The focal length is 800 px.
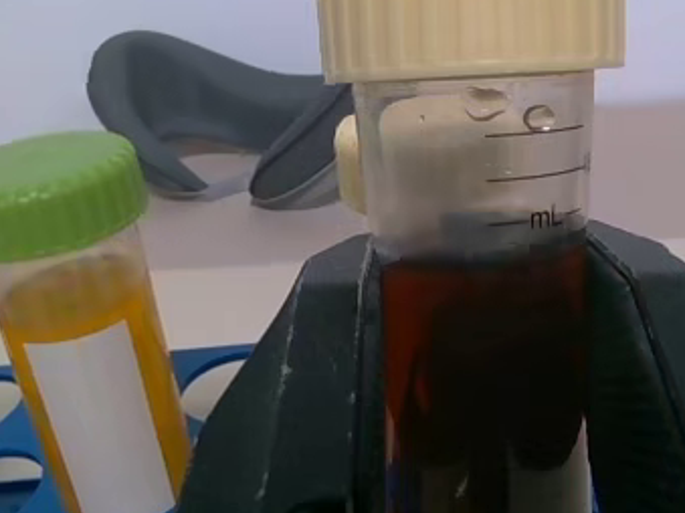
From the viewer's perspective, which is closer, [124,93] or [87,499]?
[87,499]

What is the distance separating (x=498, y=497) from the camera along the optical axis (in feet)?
0.279

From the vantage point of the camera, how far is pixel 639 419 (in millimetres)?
68

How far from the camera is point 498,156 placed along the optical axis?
0.075 m

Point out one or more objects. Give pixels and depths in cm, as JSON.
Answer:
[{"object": "brown tube", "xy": [479, 336], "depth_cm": 8.0}]

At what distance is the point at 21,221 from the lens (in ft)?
0.450

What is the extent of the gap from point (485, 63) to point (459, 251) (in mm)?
19

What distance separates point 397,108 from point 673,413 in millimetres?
37

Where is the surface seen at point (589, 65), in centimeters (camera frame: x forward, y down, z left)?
(7.4, -1.8, -2.3)

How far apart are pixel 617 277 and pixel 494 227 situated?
13mm

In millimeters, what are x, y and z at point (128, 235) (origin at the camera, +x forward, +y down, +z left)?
(149, -4, 39)

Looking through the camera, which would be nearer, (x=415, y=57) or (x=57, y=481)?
(x=415, y=57)

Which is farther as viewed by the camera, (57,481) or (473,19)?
(57,481)

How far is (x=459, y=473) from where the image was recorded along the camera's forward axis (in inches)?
3.34

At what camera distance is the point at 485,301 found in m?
0.079

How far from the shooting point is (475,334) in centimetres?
8.0

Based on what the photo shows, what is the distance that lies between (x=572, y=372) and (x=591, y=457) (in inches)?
0.42

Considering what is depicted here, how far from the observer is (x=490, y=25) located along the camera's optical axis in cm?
7.0
